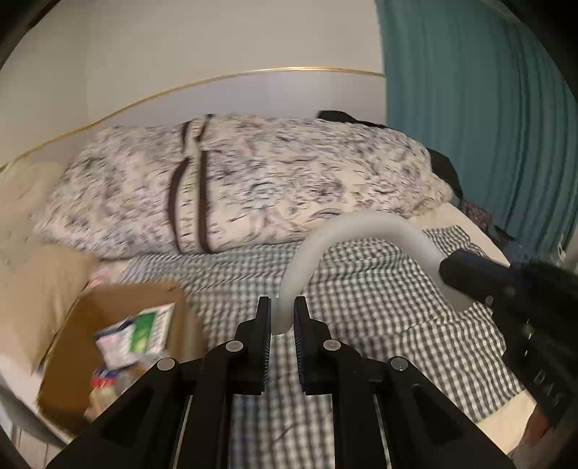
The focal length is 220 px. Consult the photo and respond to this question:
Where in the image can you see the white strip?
(365, 224)

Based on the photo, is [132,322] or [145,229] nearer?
[132,322]

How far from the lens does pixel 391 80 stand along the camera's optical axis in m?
0.94

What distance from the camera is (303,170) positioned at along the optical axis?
0.60m

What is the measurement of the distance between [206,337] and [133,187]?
499mm

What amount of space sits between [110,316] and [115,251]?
1.039 ft

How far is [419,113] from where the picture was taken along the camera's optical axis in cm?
105.0

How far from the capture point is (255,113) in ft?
3.60

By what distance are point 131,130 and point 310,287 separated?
3.313ft

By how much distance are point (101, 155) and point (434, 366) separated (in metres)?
1.20

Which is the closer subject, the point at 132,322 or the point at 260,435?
the point at 260,435

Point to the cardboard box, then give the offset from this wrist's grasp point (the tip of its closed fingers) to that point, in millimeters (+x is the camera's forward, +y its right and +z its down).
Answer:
(119, 299), offset (168, -273, 55)

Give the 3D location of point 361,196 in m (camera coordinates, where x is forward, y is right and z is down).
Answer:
(0.594, 0.228, -0.144)

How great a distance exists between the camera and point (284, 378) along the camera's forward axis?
300 millimetres

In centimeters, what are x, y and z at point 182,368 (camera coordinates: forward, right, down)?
(6.9, -3.7, 4.5)

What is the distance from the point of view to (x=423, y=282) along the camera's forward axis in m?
0.42

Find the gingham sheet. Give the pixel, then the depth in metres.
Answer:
[361, 325], 0.365 metres

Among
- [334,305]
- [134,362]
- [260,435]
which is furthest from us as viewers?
[334,305]

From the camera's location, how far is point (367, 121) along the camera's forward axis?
109.4cm

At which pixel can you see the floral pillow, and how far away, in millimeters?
(253, 180), 587 millimeters

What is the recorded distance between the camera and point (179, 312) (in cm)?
26.3
